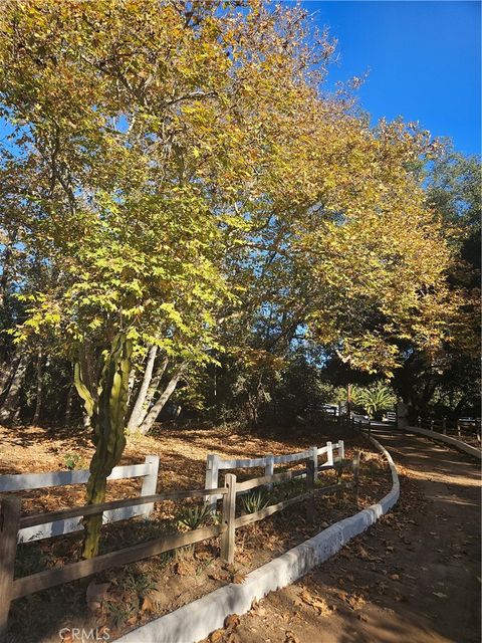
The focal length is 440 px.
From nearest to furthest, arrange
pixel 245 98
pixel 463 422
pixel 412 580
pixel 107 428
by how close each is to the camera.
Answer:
1. pixel 107 428
2. pixel 412 580
3. pixel 245 98
4. pixel 463 422

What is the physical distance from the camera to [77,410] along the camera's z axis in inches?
1010

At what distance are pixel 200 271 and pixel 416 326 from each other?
456 inches

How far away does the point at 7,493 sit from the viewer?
6871 millimetres

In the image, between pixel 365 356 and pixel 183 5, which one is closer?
pixel 183 5

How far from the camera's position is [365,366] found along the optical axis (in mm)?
15508

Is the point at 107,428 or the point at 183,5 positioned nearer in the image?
the point at 107,428

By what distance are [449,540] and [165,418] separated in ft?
77.6

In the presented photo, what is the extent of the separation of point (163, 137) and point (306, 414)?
17.7 meters

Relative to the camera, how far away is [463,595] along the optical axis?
16.9 feet

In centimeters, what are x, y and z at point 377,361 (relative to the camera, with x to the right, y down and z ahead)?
(494, 144, 1591)

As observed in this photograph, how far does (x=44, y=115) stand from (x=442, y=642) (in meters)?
11.5

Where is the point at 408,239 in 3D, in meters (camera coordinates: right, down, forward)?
(5.81, -2.84, 15.20)

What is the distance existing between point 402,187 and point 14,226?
46.1ft

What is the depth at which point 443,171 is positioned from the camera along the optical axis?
1176 inches

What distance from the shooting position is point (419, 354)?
2347 centimetres

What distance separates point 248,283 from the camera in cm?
1544

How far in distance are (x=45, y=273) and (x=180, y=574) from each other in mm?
16088

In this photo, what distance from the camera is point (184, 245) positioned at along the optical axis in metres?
8.91

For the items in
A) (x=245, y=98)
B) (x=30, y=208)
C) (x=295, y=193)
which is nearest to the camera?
(x=245, y=98)

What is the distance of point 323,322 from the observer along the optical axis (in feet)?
54.5

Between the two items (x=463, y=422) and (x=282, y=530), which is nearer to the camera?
(x=282, y=530)

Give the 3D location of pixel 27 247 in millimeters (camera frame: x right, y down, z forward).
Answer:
(-6695, -2316, 13734)
